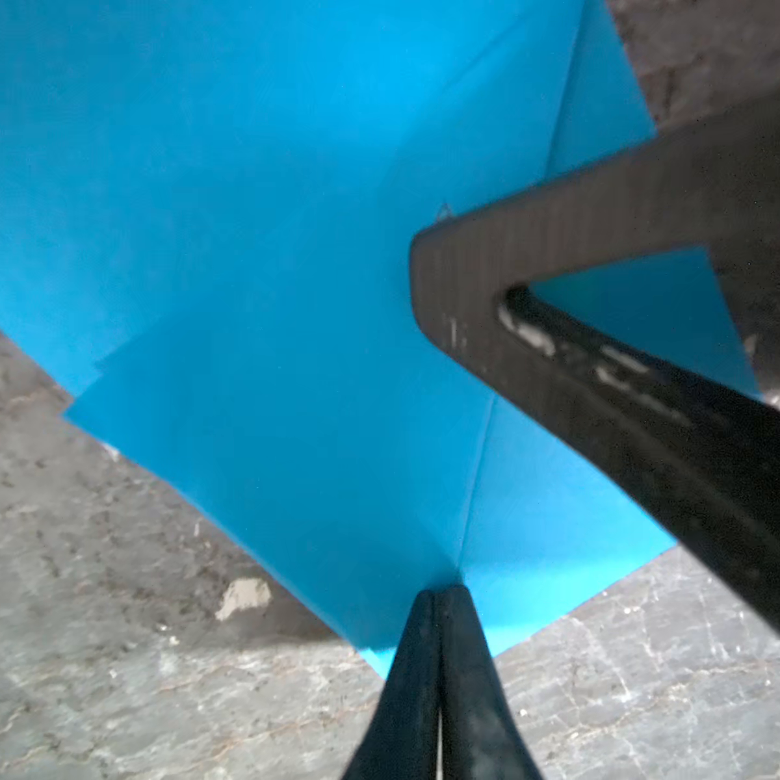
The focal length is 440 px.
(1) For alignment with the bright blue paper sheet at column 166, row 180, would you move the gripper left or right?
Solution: left
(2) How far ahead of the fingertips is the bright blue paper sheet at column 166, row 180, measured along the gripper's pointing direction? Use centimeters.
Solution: about 0.9 centimeters
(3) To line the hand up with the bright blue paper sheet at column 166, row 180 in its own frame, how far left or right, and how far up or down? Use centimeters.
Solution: 4.0 centimeters left, then 8.2 centimeters up
